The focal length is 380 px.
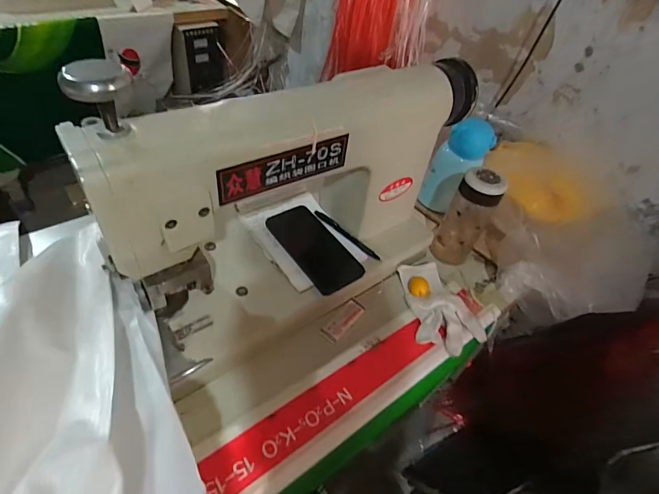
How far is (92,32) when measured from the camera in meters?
1.330

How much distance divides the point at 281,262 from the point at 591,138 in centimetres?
75.2

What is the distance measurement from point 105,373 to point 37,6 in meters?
1.626

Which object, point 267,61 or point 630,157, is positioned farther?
point 267,61

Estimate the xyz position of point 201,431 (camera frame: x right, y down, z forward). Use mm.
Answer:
(-148, 214, 435)

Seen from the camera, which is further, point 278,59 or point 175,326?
point 278,59

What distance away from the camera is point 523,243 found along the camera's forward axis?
0.620 metres

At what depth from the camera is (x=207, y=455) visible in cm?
42.2

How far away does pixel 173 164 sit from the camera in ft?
1.079

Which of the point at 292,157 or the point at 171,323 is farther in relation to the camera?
the point at 171,323

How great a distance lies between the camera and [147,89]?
1.620m

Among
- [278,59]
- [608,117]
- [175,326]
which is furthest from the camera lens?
[278,59]

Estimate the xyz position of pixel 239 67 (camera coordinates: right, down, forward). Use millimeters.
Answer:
(-414, -820, 1710)

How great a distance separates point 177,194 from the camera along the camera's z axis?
13.49 inches

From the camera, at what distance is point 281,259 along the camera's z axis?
568 millimetres

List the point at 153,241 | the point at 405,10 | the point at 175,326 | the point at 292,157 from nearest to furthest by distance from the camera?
the point at 153,241 < the point at 292,157 < the point at 175,326 < the point at 405,10

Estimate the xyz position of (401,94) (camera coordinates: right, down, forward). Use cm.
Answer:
(10.6, -22.5, 56.6)

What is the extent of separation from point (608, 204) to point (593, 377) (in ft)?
1.219

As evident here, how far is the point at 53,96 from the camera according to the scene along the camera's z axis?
1.372 meters

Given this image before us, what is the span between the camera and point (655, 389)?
28.30 inches

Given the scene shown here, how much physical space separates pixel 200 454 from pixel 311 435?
12.8 centimetres

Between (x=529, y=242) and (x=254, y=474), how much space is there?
514 millimetres

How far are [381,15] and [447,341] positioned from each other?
84.2 centimetres
